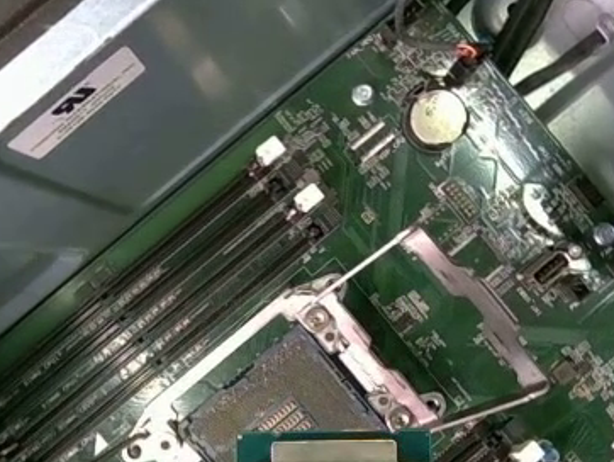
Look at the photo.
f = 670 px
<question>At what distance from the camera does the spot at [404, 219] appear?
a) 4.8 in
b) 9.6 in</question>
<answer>b)</answer>
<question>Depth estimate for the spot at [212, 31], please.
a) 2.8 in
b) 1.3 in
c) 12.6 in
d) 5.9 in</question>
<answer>d)</answer>
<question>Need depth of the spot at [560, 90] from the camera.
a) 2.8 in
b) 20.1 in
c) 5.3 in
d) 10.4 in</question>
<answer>d)</answer>
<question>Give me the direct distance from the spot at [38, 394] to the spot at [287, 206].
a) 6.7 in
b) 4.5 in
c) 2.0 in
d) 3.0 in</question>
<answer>b)</answer>
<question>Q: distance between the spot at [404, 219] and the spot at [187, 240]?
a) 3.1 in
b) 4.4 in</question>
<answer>a)</answer>
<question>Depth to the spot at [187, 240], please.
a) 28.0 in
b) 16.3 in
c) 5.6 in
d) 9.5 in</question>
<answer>d)</answer>
